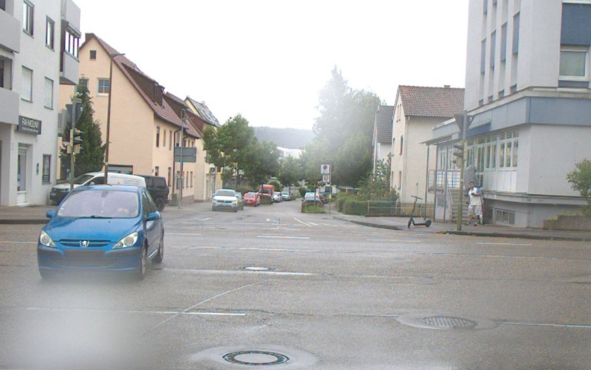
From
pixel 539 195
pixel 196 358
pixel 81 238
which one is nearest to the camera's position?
pixel 196 358

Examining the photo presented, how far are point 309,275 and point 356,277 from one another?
37.1 inches

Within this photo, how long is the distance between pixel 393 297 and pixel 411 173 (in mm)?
57608

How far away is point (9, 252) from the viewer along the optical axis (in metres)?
18.7

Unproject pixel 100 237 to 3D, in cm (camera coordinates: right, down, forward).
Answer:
(-322, 82, 1422)

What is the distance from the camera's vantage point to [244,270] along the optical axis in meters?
16.4

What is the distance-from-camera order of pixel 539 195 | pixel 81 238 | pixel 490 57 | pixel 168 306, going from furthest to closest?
pixel 490 57, pixel 539 195, pixel 81 238, pixel 168 306

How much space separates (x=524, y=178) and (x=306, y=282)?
2107cm

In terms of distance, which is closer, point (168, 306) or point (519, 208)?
point (168, 306)

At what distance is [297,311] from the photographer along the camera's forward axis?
11.9 meters

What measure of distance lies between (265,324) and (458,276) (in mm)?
6476

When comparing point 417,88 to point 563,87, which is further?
point 417,88

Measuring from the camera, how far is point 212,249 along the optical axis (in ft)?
64.8

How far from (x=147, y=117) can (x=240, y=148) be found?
537 inches

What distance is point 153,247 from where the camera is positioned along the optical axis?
50.2ft

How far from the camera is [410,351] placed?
9.46m

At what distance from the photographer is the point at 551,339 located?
10.3 m

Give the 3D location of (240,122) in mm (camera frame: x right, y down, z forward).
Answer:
(-4671, -5040, 73841)

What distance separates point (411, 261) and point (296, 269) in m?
2.77

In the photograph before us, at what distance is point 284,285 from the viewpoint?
46.6 ft

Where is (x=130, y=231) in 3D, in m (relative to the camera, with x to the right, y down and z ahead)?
(-2.77, 0.75, 14.53)

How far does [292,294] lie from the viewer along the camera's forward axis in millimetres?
13219

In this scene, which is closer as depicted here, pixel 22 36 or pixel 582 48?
pixel 582 48
